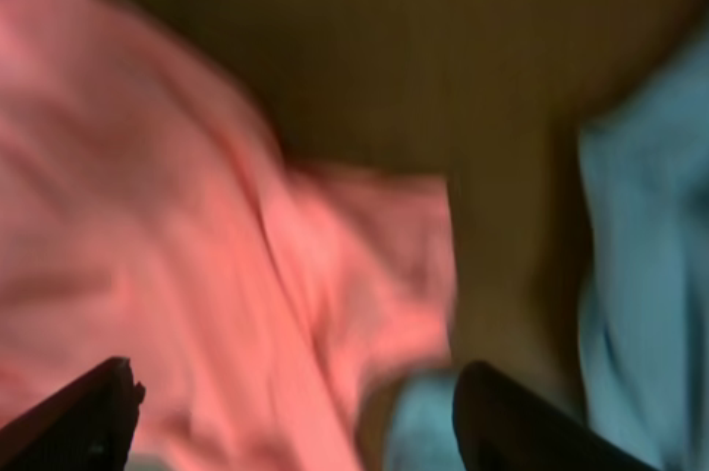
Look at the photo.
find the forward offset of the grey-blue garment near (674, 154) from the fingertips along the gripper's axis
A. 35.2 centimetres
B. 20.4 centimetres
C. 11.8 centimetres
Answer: C
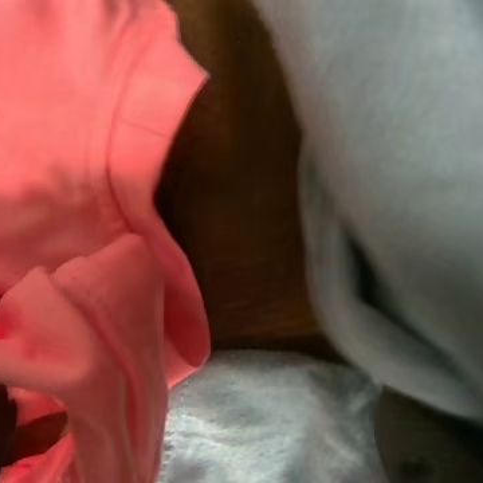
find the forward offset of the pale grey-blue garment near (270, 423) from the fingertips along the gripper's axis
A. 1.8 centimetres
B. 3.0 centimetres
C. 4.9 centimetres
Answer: A
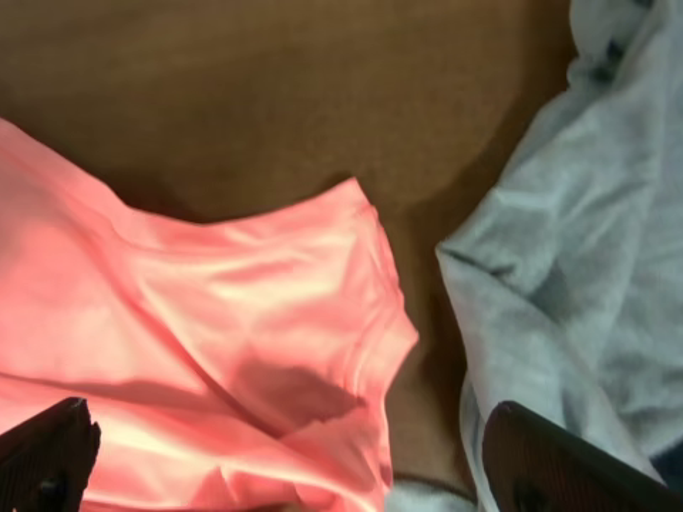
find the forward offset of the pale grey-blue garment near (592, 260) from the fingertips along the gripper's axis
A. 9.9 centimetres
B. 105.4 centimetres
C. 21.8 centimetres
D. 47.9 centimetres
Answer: A
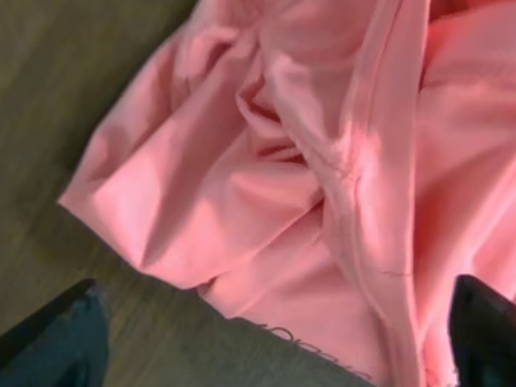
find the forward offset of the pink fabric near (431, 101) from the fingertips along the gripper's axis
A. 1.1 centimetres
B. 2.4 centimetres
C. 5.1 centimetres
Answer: C
